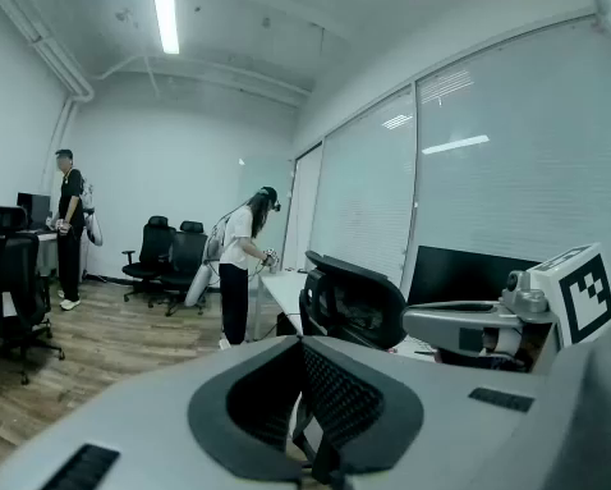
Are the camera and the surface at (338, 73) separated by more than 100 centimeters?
Yes.

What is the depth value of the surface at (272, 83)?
Roughly 257.8 centimeters.

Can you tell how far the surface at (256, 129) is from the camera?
About 288.6 centimeters.

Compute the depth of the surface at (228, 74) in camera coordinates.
I'd estimate 231.3 centimeters.

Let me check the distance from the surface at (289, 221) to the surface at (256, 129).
About 166.9 centimeters apart.

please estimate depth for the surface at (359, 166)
That's 158.0 centimeters.

